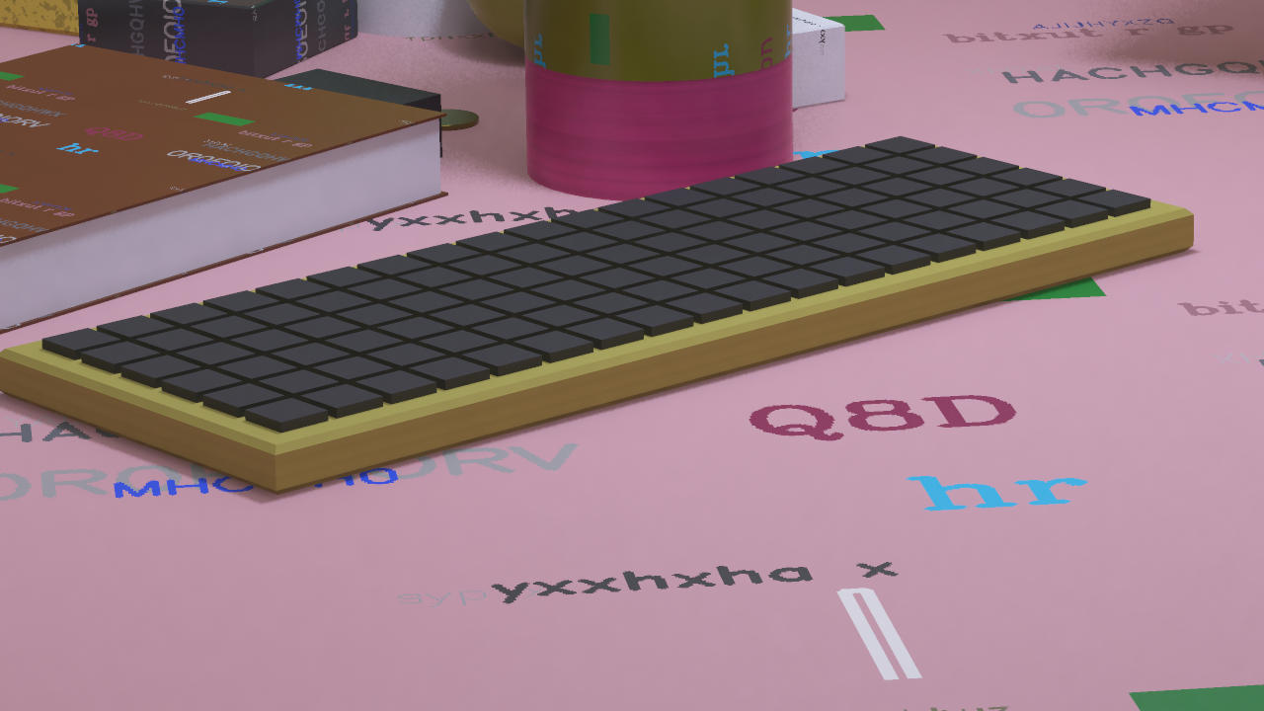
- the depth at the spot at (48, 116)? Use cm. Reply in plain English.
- Measured from the camera, the spot at (48, 116) is 170 cm away.
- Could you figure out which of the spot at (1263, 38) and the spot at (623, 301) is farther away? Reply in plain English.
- Checking the spot at (1263, 38) against the spot at (623, 301), the farther from the camera turns out to be the spot at (1263, 38).
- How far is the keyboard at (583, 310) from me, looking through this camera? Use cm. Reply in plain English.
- The z-distance from the camera to the keyboard at (583, 310) is 151 cm.
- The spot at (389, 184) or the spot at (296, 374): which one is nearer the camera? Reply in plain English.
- Of the spot at (389, 184) and the spot at (296, 374), the shallower in depth is the spot at (296, 374).
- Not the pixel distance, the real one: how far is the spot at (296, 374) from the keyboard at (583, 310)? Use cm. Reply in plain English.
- A straight line from the spot at (296, 374) to the keyboard at (583, 310) would be 10 cm long.
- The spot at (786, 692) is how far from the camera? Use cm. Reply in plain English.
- From the lens, the spot at (786, 692) is about 125 cm away.
